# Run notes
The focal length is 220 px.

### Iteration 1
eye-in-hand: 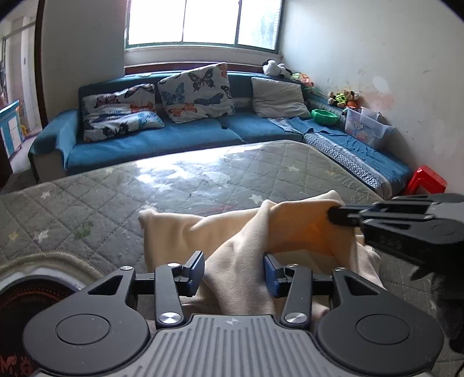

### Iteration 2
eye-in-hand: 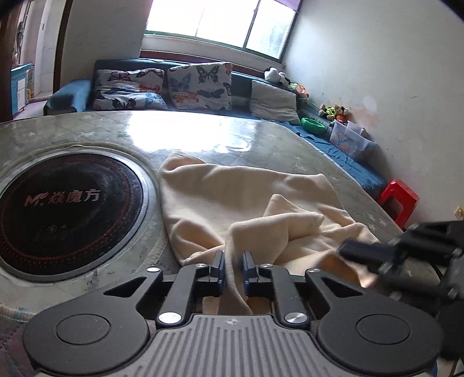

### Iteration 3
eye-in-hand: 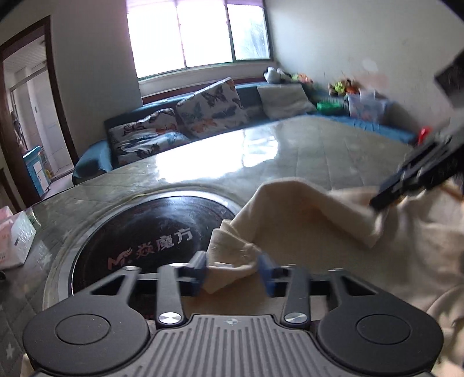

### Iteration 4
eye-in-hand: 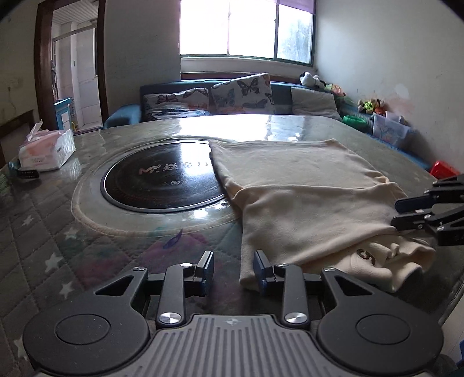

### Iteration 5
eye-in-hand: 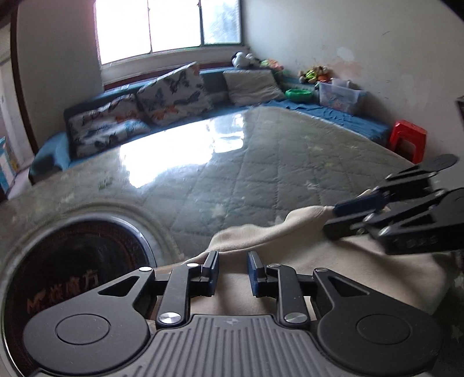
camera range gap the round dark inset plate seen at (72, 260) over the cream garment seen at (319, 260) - 27 millimeters
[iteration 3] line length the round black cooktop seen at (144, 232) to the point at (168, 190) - 102 millimeters
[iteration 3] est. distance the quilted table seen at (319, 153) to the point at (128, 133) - 1633 millimeters
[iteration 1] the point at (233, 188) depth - 342 millimeters
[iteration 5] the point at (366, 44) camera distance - 1249 millimeters
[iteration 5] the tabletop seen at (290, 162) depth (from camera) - 326 millimeters
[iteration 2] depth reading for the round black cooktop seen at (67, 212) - 192 millimeters
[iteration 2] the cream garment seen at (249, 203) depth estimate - 288 millimeters
